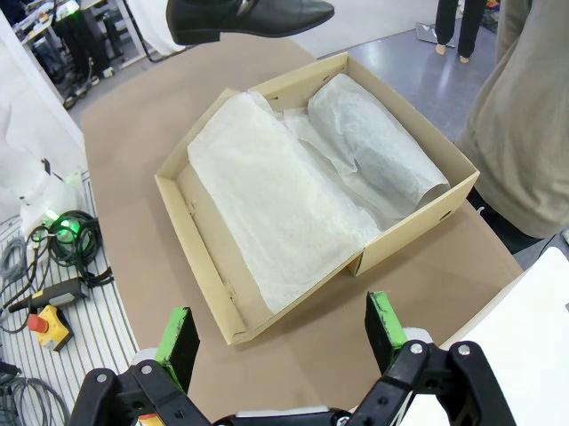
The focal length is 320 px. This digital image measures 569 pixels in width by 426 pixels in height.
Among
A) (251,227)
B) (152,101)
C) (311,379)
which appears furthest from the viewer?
(152,101)

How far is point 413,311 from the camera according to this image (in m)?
0.428

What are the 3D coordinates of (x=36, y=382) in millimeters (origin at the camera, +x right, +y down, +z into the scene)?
(-599, 391, 531)

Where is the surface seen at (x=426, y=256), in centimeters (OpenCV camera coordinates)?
(21.9, 5.8, 46.4)

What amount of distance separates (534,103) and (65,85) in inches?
132.23

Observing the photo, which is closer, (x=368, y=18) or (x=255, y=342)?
(x=255, y=342)

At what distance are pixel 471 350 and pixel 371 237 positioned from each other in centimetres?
27.8

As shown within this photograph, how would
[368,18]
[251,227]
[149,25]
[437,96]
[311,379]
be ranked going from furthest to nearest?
[368,18]
[149,25]
[437,96]
[251,227]
[311,379]

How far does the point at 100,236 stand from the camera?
71.8 centimetres

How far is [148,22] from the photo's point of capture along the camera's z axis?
2012 millimetres

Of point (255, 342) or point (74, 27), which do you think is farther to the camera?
point (74, 27)

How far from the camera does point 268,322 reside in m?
0.403

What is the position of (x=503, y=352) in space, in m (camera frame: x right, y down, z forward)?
(0.236, 0.144, 0.269)

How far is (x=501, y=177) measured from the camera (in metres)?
0.550

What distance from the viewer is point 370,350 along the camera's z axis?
0.412 m

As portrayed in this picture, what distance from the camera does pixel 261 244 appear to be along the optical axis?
44.5cm

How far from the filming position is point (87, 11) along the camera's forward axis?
1990 millimetres

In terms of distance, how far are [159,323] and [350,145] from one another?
40.7 cm

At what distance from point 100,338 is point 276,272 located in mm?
467

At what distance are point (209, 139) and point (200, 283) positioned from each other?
0.791ft

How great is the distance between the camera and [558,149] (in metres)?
0.405

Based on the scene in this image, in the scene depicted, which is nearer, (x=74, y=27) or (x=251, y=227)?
(x=251, y=227)

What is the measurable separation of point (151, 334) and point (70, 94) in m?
2.794
